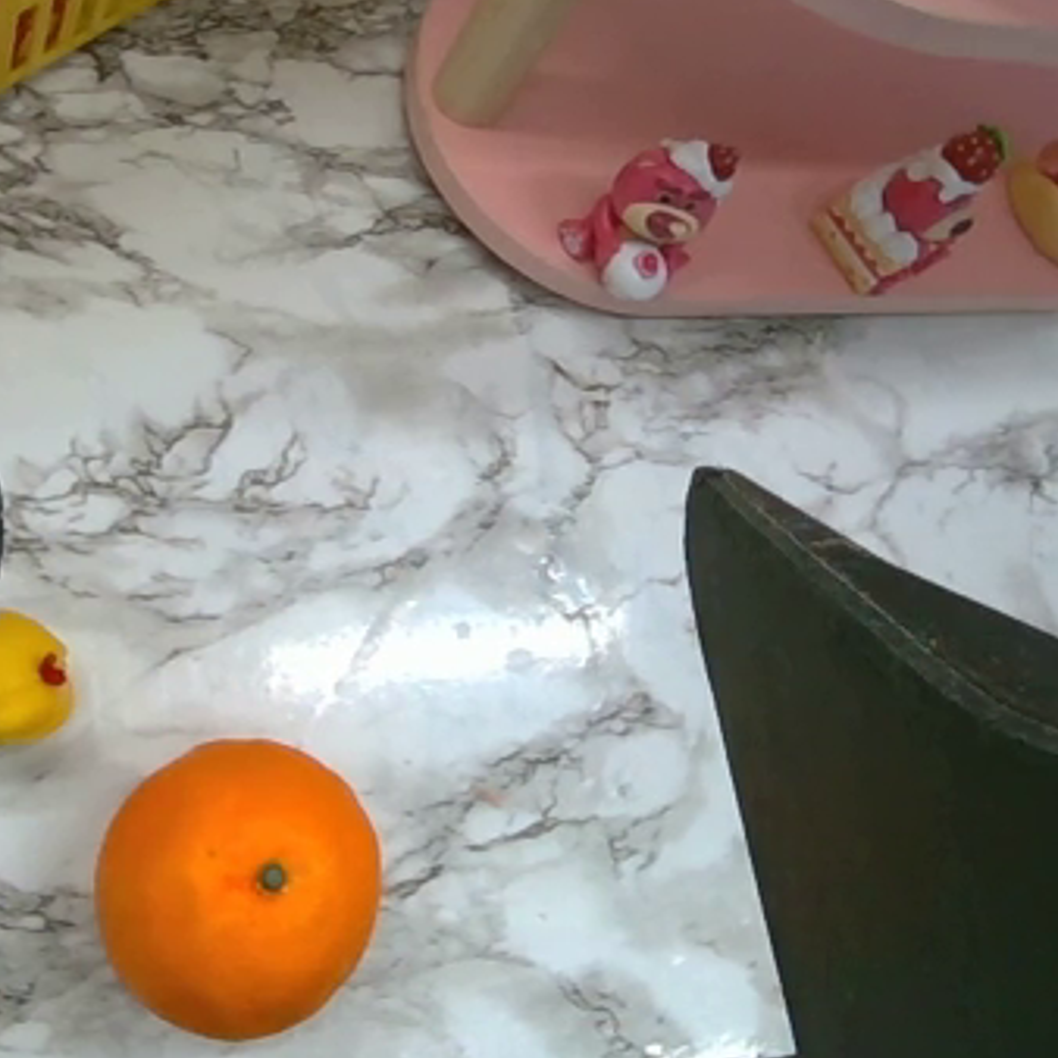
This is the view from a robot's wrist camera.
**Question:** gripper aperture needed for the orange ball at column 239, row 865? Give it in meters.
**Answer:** 0.073 metres

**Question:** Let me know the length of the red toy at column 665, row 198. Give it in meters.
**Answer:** 0.063 metres

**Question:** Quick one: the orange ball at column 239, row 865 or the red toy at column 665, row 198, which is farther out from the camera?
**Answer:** The red toy

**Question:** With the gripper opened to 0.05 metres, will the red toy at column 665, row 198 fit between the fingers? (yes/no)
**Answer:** Yes

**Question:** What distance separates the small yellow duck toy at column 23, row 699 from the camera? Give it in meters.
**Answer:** 0.319 metres

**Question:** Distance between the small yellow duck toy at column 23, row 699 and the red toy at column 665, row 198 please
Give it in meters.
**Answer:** 0.262 metres

